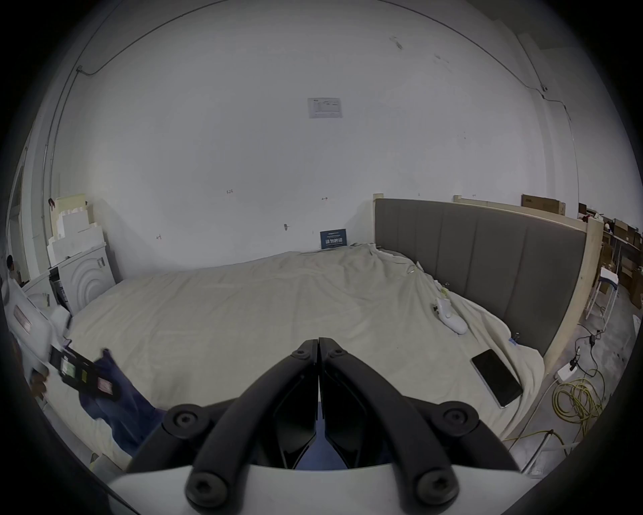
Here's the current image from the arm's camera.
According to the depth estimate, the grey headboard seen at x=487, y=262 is 38cm from the camera.
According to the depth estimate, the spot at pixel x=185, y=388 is 29cm from the camera.
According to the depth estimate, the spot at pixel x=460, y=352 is 33cm from the camera.
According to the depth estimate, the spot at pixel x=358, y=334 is 46cm from the camera.
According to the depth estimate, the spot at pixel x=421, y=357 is 35cm from the camera.
